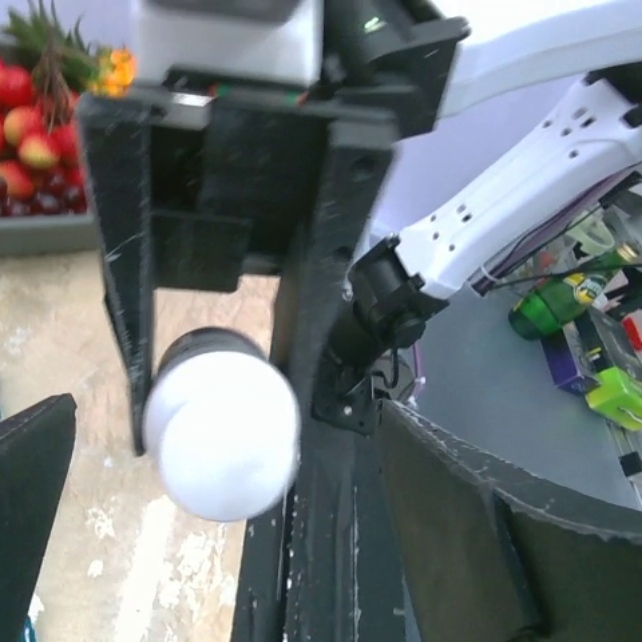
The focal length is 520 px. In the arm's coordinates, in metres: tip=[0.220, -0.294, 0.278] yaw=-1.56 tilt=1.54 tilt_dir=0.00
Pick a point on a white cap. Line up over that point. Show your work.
White cap: pixel (221, 427)
Going straight down, the gripper lands at: (223, 411)
Gap right in the image ≈ -0.001 m
Gap up in the image ≈ -0.005 m
Image right, in the arm's axes = (cos(yaw), sin(yaw)) = (cos(-1.56), sin(-1.56)) = (0.011, -1.000)
Image up, in the arm's axes = (-sin(yaw), cos(yaw)) = (1.000, 0.011)
Move = gap right · image right + gap up · image up = -0.001 · (0.011, -1.000) + (-0.005) · (1.000, 0.011) = (-0.005, 0.001) m
Target = tip + move = (0.220, -0.294) + (-0.005, 0.001) = (0.215, -0.293) m
Distance to move = √((-0.005)² + 0.001²) = 0.005 m
Lined up before moving (within 0.02 m)? 0.005 < 0.02, so yes
